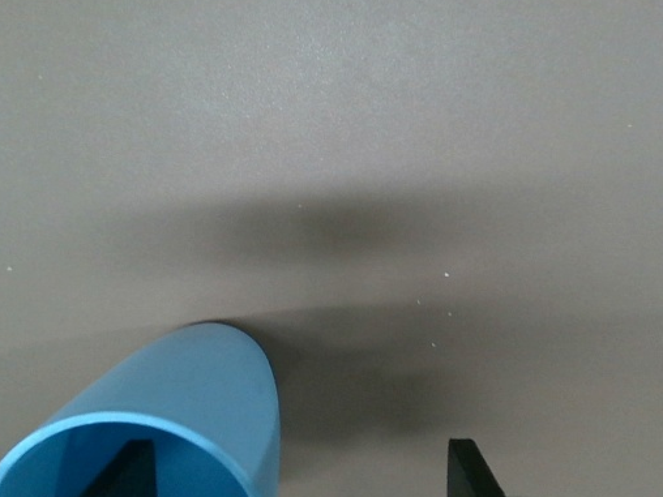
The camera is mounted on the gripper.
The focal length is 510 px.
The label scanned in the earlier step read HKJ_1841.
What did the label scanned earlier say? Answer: HKJ_1841
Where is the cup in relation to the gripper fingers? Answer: One gripper finger is at the cup's open mouth, and the other is off to the cup's right.
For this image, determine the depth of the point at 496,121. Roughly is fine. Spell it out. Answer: two hundred two millimetres
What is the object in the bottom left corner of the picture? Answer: a light blue cup
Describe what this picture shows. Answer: A robot's wrist camera looks down at a plain grey-brown surface with soft shadows, a few tiny pale specks, a light blue cup and two dark gripper fingertips.
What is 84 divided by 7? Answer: 84 divided by 7 is 12.
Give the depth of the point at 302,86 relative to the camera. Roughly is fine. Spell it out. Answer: one hundred ninety-nine millimetres
